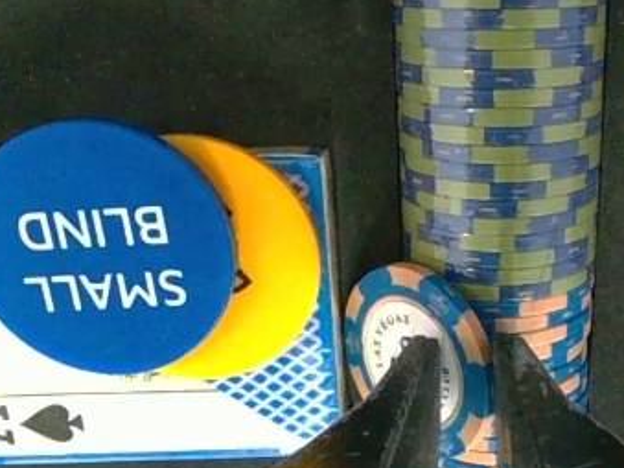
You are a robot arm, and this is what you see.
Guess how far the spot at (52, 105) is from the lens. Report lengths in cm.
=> 16.4 cm.
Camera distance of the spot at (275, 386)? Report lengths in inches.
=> 6.5 in.
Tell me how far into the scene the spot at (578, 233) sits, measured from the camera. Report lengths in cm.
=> 14.4 cm.
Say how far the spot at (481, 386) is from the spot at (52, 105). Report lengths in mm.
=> 97 mm.
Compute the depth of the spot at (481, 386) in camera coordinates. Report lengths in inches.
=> 5.7 in.
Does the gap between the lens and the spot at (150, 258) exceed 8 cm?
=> Yes.
